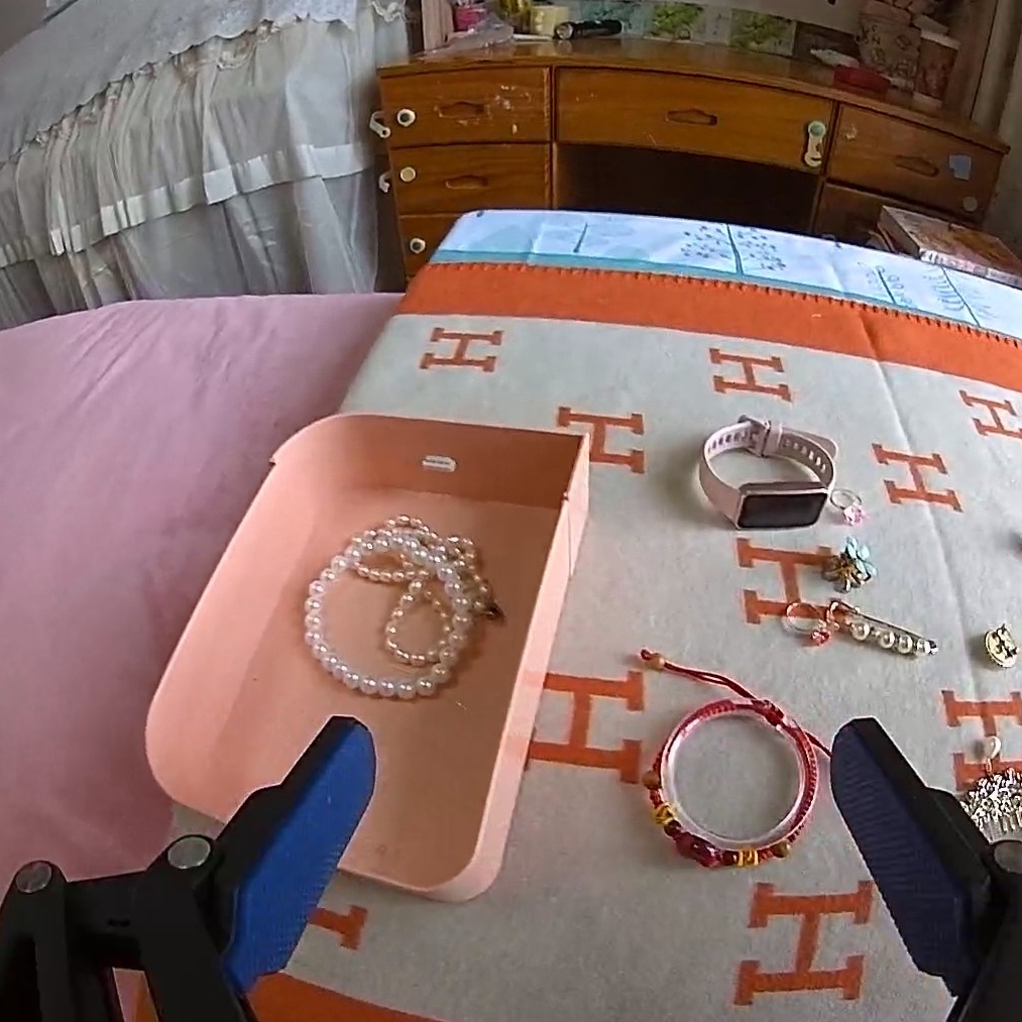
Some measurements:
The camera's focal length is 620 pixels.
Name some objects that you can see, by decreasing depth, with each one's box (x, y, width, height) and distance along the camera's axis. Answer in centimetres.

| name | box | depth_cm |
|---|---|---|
| wooden desk | [379, 39, 628, 235] | 89.3 |
| pink smartwatch | [698, 417, 139, 113] | 26.7 |
| pearl necklace | [305, 517, 197, 183] | 24.4 |
| small gold charm | [983, 623, 36, 45] | 23.8 |
| pink plastic tray | [146, 415, 442, 486] | 22.3 |

